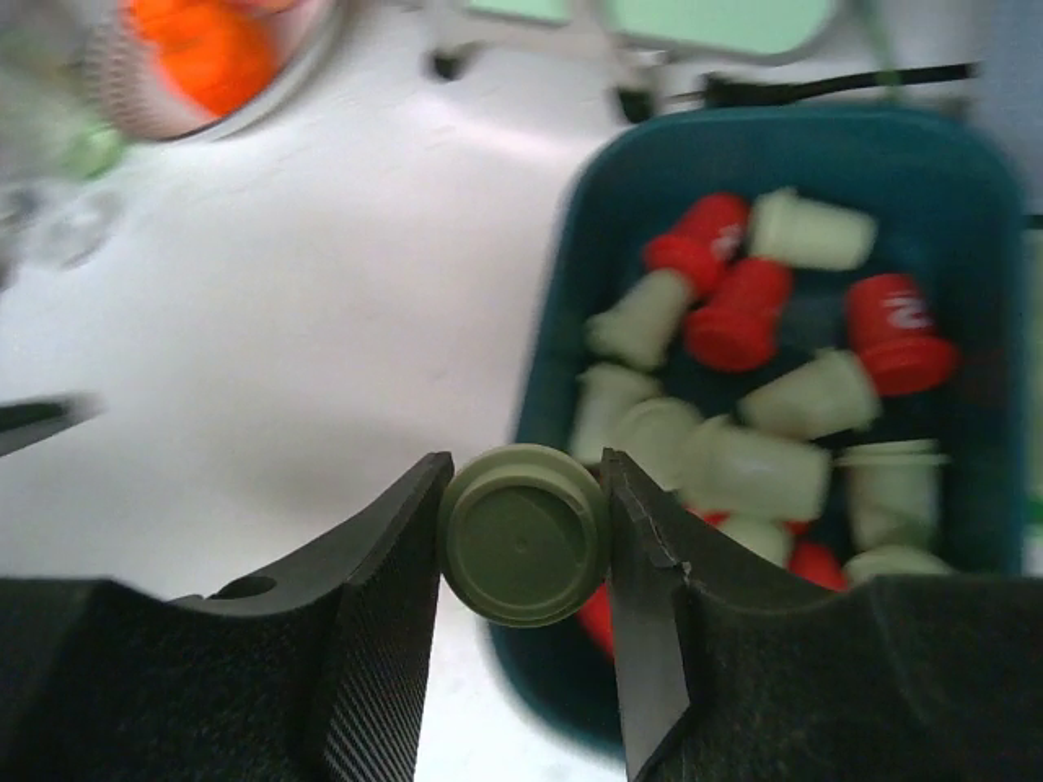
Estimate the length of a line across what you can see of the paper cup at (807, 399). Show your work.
Actual span: about 2.8 cm
Edge pixels: (791, 371), (828, 434)
Apparent span = sqrt((828 - 791)^2 + (434 - 371)^2) = 73 px
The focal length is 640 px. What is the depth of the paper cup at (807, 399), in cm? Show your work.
Depth = focal length * actual span / apparent span = 640 * 2.8 / 73 = 24.5 cm
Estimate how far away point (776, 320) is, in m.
0.290
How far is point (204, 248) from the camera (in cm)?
41.8
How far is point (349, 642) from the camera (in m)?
0.065
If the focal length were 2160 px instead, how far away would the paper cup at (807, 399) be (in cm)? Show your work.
Depth = focal length * actual span / apparent span = 2160 * 2.8 / 73 = 82.8 cm
